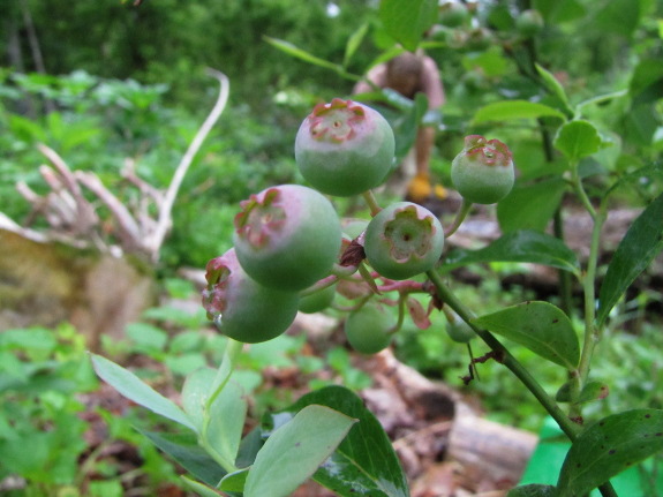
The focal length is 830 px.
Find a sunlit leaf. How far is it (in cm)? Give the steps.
Position in the image: (138, 391)
Edge pixels: (92, 360), (194, 427)
Apparent size = √((194 - 92)² + (427 - 360)²) = 122 px
Actual size ≈ 1.4 cm
Distance from the camera = focal length · actual size / apparent size = 830 · 1.4 / 122 = 9.5 cm
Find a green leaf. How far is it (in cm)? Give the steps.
Position in the image: (519, 251)
Edge pixels: (449, 254), (572, 250)
Apparent size = √((572 - 449)² + (254 - 250)²) = 123 px
Actual size ≈ 1.9 cm
Distance from the camera = focal length · actual size / apparent size = 830 · 1.9 / 123 = 12.8 cm
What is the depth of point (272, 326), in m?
0.091
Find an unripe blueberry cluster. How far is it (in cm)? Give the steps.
Position in the image: (316, 240)
Edge pixels: (210, 318), (477, 136)
Apparent size = √((477 - 210)² + (318 - 136)²) = 323 px
Actual size ≈ 3.5 cm
Distance from the camera = focal length · actual size / apparent size = 830 · 3.5 / 323 = 9.0 cm
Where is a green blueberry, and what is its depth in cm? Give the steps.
Position in the image: (287, 236)
Edge pixels: (234, 242), (340, 231)
Apparent size = √((340 - 234)² + (242 - 231)²) = 107 px
Actual size ≈ 1.1 cm
Distance from the camera = focal length · actual size / apparent size = 830 · 1.1 / 107 = 8.5 cm
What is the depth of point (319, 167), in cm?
9.1
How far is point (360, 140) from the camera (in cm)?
9.0
